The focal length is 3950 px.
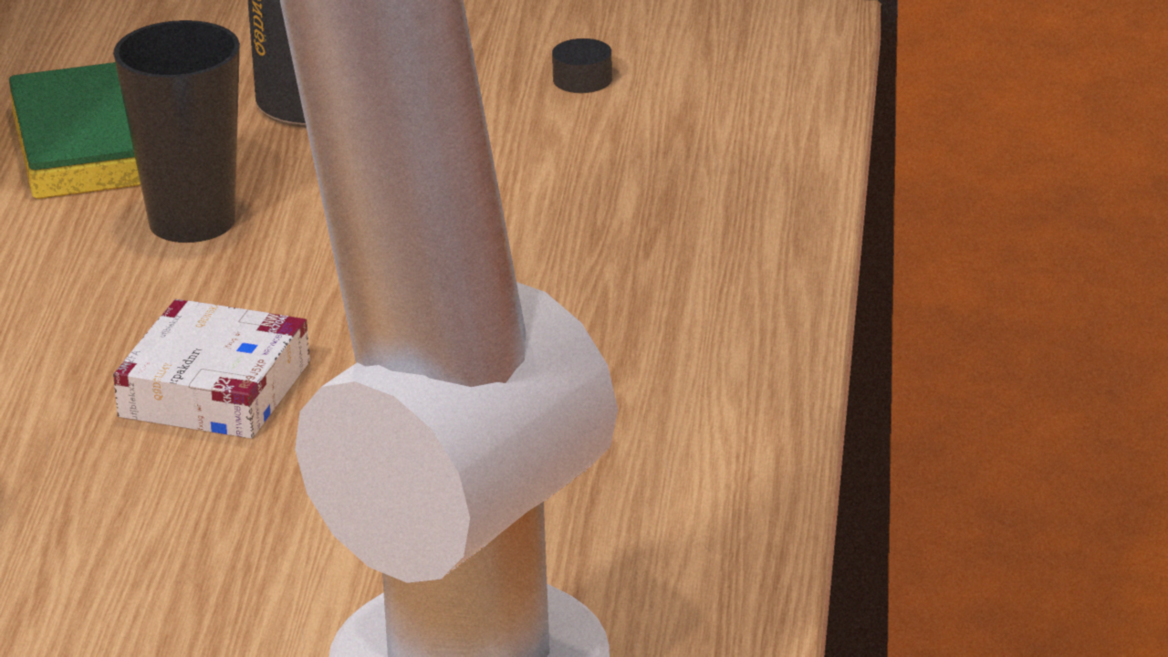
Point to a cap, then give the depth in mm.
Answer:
(582, 65), 2362 mm

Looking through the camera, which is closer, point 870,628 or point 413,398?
point 413,398

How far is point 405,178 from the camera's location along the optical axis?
5.492 ft

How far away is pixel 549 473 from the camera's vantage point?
5.735 ft

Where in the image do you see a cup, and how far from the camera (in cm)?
(182,124), 218.2 cm

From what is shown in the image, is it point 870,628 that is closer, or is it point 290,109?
point 290,109

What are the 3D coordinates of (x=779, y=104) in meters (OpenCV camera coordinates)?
(0.116, -0.133, 2.353)

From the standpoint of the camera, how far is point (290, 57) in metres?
2.32

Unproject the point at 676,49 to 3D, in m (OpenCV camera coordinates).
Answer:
(0.057, -0.170, 2.418)

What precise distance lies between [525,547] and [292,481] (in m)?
0.28

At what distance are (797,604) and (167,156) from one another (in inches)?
19.53

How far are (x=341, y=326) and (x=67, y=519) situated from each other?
0.736 ft

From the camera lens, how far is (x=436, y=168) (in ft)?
5.50

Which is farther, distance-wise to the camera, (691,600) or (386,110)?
(691,600)

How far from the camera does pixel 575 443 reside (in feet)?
5.76

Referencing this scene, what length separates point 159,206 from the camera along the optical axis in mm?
2220

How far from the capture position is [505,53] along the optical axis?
7.940ft

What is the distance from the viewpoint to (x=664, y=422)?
6.737 ft

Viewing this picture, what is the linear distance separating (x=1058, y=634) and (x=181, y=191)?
4.020ft
